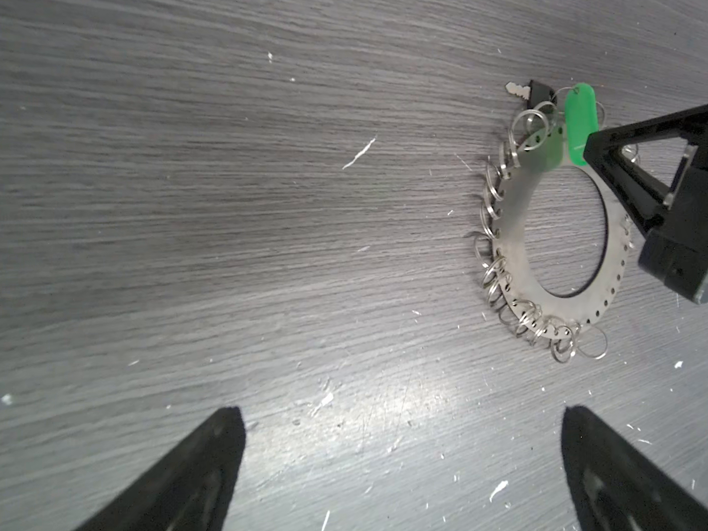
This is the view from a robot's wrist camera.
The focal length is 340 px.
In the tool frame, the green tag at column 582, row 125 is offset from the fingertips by 119 millimetres right, 51 millimetres up and 159 millimetres forward.
